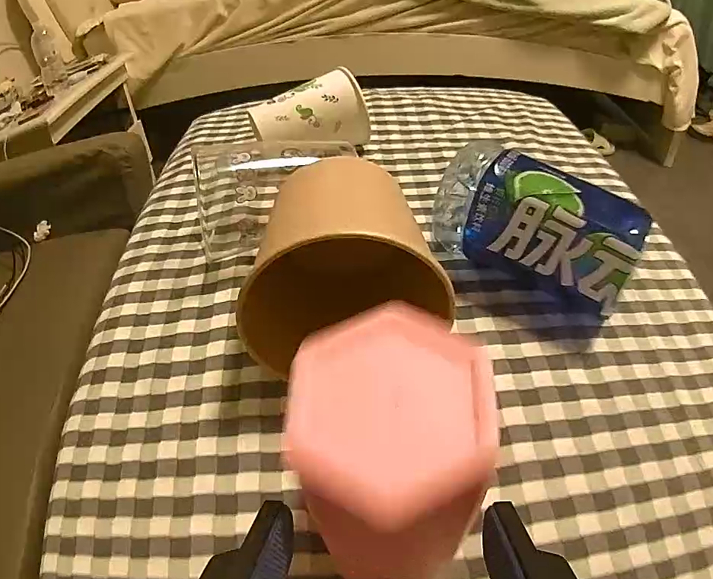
1. What's the depth to the point at column 191, row 309 in inches? No need to be exact.
10 inches
2. Is the point at column 383, row 313 further away from the camera than the point at column 529, row 328? Write 1 for yes and 0 for no.
0
3. how far away is the point at column 45, row 299 from the camera in this shot
[inches] No need to be exact.
24 inches
4. how far away is the point at column 542, row 409 from the camera in this shot
[inches] No need to be exact.
8 inches
5. Need depth of the point at column 338, row 56 from the camera. [inches] No need to be exact.
50 inches
6. What's the camera depth reading for the point at column 88, row 555 in inches? No need to be exact.
6 inches
